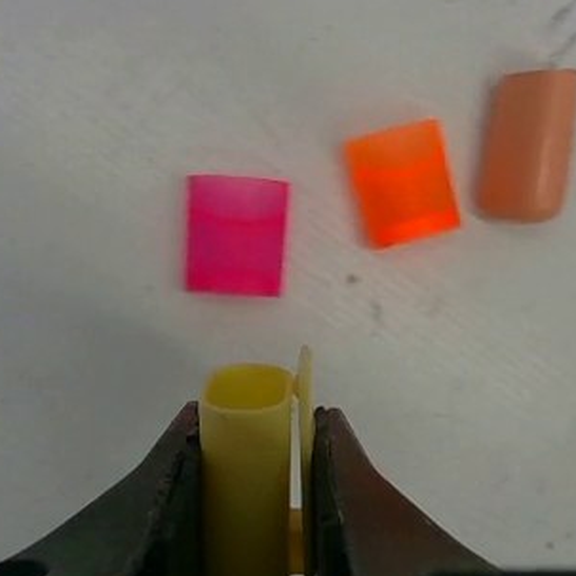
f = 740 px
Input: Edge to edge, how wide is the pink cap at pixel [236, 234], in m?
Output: roughly 0.026 m
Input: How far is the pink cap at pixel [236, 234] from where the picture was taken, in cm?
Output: roughly 19.0 cm
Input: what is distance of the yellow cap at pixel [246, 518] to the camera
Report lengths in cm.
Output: roughly 11.2 cm
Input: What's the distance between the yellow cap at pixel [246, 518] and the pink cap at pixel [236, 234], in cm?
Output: roughly 9.3 cm
